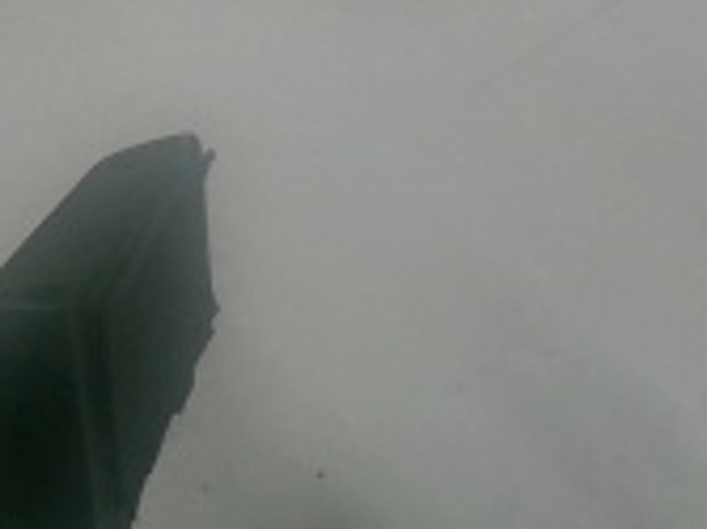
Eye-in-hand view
> How much greater is the camera distance to the spot at pixel column 666, row 230 than to the spot at pixel column 86, row 366? Round it.
12 cm
> the camera and the spot at pixel column 107, row 213 more than 20 cm apart?
nope
> Does the camera see the spot at pixel column 624, row 103 from a shorter distance than the spot at pixel column 624, row 260?
nope
> At what distance from the camera does the spot at pixel column 645, row 19 appear? Round it.
24 cm
> Please tell me the depth of the spot at pixel column 459, row 69 as seen from the camera. Round it.
21 cm
> I'd like to know the distance between the spot at pixel column 645, row 19 and the spot at pixel column 107, row 213. Round it.
20 cm
